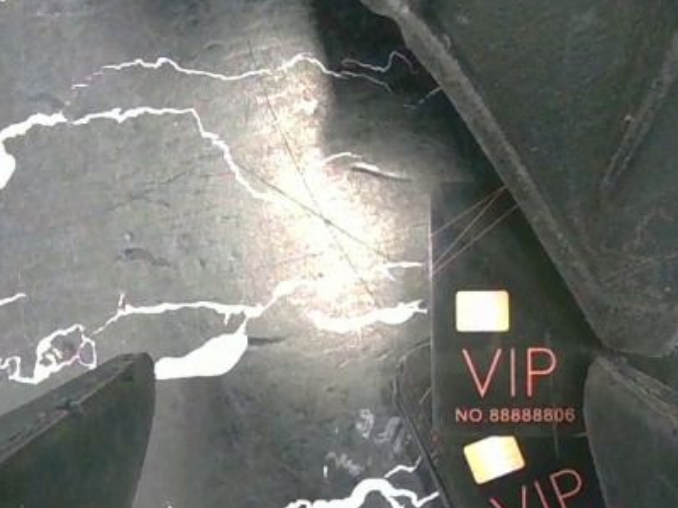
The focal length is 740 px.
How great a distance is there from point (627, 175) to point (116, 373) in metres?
0.093

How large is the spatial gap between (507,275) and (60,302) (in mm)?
109

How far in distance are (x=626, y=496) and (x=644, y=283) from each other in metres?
0.037

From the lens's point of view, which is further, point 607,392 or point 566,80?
point 607,392

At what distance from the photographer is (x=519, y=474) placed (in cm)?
15.1

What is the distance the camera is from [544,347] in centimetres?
15.2

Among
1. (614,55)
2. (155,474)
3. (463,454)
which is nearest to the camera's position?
(614,55)

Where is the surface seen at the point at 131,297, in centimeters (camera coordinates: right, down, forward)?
(-5.0, 1.1, 18.1)

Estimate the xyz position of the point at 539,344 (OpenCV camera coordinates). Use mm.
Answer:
(43, 19, 152)

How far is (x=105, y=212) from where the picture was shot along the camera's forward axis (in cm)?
18.3

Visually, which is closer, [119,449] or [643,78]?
[643,78]

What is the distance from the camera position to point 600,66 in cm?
10.2

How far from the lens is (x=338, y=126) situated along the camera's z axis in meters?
0.178

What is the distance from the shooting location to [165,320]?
180mm

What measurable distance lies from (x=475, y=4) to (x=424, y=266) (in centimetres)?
8.2

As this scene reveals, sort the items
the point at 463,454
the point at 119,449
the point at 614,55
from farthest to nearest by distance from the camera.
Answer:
the point at 463,454 > the point at 119,449 > the point at 614,55

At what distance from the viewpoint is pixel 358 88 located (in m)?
0.178

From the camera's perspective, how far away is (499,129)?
4.23 inches

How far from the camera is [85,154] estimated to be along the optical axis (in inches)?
7.28

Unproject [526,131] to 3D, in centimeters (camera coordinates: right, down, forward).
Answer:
(2.8, -1.8, 10.8)

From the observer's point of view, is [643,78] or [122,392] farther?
[122,392]

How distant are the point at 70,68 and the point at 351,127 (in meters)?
0.072

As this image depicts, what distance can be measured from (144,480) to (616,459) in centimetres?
11.1
